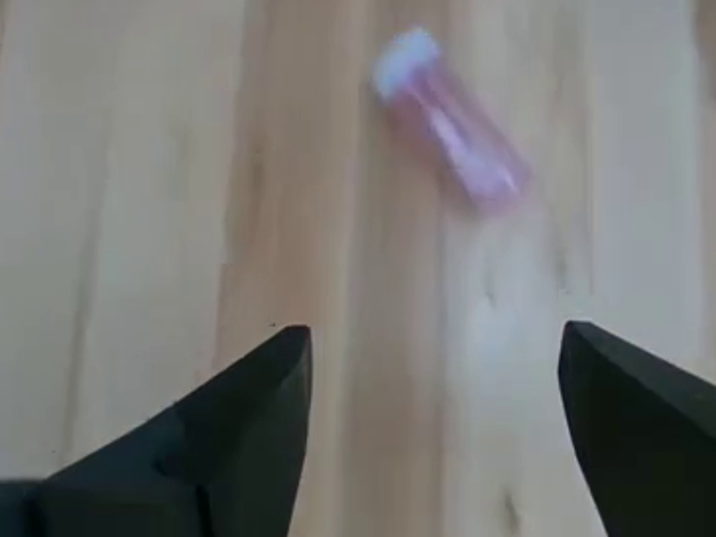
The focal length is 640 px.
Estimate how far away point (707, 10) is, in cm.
25.0
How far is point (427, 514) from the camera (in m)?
0.210
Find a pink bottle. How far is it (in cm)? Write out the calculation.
Position in the image: (441, 120)
Endpoints: (387, 47), (504, 205)
Apparent size = sqrt((504 - 387)**2 + (205 - 47)**2) = 197 px
True size ~ 6.9 cm
Distance = focal length * true size / apparent size = 640 * 6.9 / 197 = 22.4 cm
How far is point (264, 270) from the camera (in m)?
0.220
